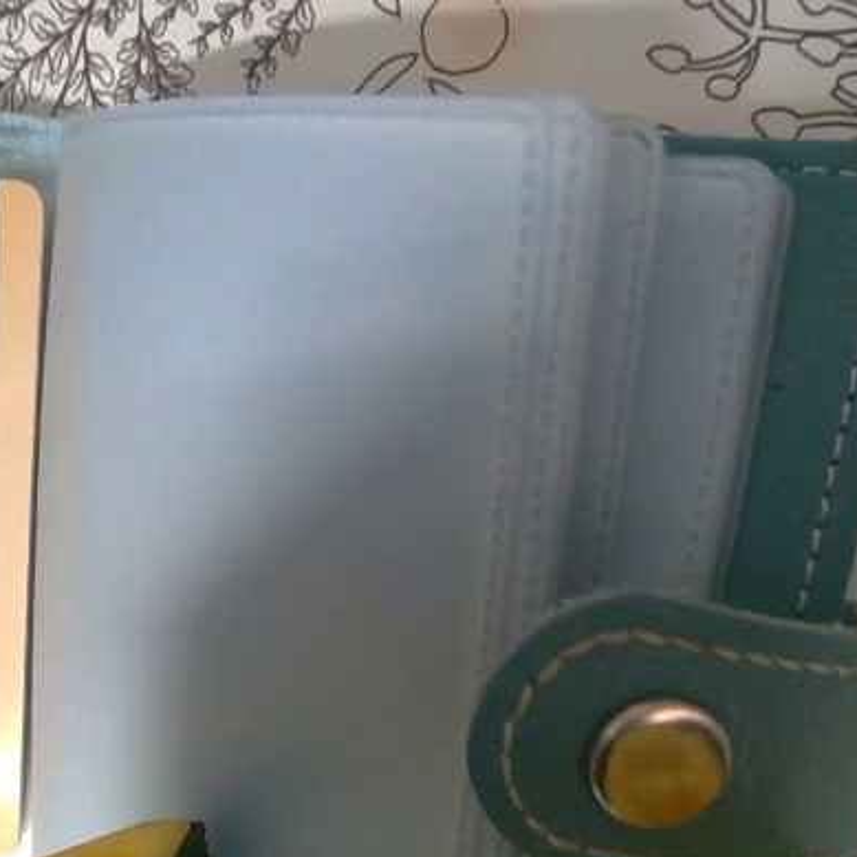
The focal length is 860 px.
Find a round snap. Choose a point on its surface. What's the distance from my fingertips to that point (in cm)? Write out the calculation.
Where the fingertips would meet: pixel (363, 855), depth ~ 9.3 cm
Round snap: pixel (662, 758), depth ~ 6.6 cm
Forward = object depth - fingertip depth = 6.6 - 9.3 = -2.7 cm
Right of the fingertips ~ 2.3 cm
Down from the fingertips ~ -1.8 cm
Straight-line distance = sqrt(forward**2 + right**2 + down**2) = sqrt((-2.7)**2 + 2.3**2 + (-1.8)**2) = 4.0 cm
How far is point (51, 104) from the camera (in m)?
0.103
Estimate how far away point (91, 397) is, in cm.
9.2
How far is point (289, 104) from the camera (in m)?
0.079
